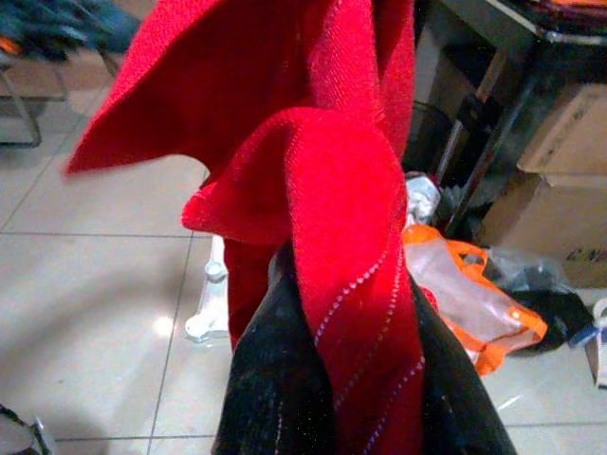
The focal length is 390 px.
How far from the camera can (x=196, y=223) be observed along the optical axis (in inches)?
3.52

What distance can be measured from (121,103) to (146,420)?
90.6 centimetres

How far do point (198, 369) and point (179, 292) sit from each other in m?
0.23

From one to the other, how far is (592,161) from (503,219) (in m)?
0.22

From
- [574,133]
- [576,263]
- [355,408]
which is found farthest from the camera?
[576,263]

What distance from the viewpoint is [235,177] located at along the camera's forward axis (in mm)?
77

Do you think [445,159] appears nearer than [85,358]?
No

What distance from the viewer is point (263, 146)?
0.228 ft

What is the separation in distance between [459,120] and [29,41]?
3.271ft

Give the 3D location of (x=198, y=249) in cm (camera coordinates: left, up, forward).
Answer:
(31.4, -8.1, 115.0)

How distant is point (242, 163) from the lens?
0.243ft

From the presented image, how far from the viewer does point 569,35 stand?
637 mm

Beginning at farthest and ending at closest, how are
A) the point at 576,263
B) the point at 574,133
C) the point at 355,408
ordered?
the point at 576,263 > the point at 574,133 > the point at 355,408

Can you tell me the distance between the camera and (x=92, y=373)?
884 mm

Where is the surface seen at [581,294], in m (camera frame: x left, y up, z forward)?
(-0.795, -0.204, 1.078)

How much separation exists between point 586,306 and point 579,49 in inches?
27.89

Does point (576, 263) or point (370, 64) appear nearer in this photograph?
point (370, 64)

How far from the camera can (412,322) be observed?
0.190ft

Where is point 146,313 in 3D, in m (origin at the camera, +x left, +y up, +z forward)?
(0.408, -0.237, 0.994)

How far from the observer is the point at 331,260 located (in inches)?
2.23

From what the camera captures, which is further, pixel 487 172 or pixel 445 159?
pixel 445 159

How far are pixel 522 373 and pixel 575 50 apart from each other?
0.71 meters

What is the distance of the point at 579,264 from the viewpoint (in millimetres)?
1006
